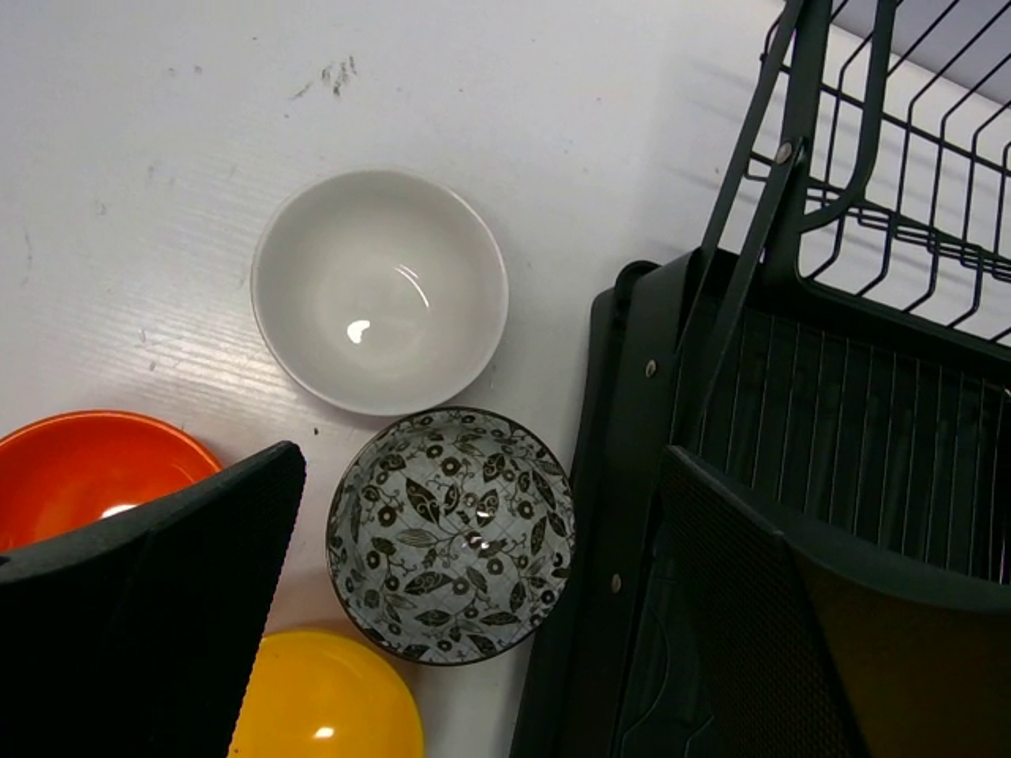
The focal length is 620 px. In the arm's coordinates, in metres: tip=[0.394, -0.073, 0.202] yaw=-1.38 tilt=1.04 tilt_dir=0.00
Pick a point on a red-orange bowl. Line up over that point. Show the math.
Red-orange bowl: pixel (82, 466)
Going straight down, the gripper lands at: (393, 459)
Gap right in the image ≈ -0.133 m
Gap up in the image ≈ -0.005 m
Image right, in the arm's axes = (cos(yaw), sin(yaw)) = (cos(-1.38), sin(-1.38)) = (0.190, -0.982)
Image up, in the arm's axes = (-sin(yaw), cos(yaw)) = (0.982, 0.190)
Move = gap right * image right + gap up * image up = -0.133 * (0.190, -0.982) + (-0.005) * (0.982, 0.190) = (-0.030, 0.130) m
Goal = tip + move = (0.394, -0.073) + (-0.030, 0.130) = (0.364, 0.057) m
Length of the move = sqrt((-0.030)^2 + 0.130^2) = 0.133 m
Lined up before the move (within 0.02 m)? 0.133 >= 0.02, so no
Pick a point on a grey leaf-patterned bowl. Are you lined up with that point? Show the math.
Grey leaf-patterned bowl: pixel (451, 525)
Going straight down, the gripper lands at: (393, 459)
Gap right in the image ≈ 0.034 m
Gap up in the image ≈ -0.035 m
Image right, in the arm's axes = (cos(yaw), sin(yaw)) = (cos(-1.38), sin(-1.38)) = (0.190, -0.982)
Image up, in the arm's axes = (-sin(yaw), cos(yaw)) = (0.982, 0.190)
Move = gap right * image right + gap up * image up = 0.034 * (0.190, -0.982) + (-0.035) * (0.982, 0.190) = (-0.028, -0.040) m
Goal = tip + move = (0.394, -0.073) + (-0.028, -0.040) = (0.366, -0.113) m
Length of the move = sqrt((-0.028)^2 + (-0.040)^2) = 0.049 m
Lined up (within 0.02 m)? 0.049 >= 0.02, so no
